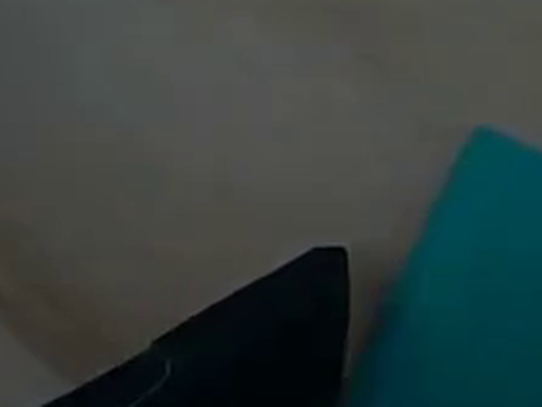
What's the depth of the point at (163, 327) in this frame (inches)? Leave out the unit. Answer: 5.0
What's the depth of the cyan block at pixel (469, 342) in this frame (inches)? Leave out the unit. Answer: 3.9
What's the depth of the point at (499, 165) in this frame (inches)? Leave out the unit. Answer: 3.9
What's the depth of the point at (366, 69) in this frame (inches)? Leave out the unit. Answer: 4.7
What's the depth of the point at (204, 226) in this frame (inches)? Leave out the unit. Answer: 4.9
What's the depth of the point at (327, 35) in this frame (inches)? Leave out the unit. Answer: 4.8
